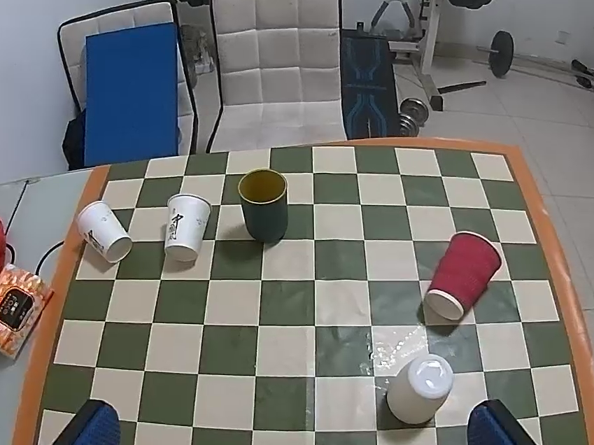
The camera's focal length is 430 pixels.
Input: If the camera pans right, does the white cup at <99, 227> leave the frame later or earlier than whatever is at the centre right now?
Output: earlier
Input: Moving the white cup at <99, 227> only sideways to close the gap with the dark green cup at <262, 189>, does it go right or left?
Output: right
